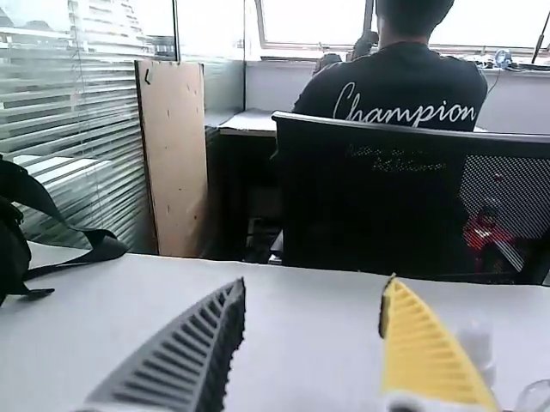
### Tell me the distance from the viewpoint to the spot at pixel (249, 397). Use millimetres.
Its depth is about 289 millimetres.

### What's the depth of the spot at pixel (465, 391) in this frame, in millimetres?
Roughly 79 millimetres.

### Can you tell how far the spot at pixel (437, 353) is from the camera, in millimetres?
90 millimetres from the camera.

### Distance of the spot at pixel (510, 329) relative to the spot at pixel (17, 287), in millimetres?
Looks like 463 millimetres.

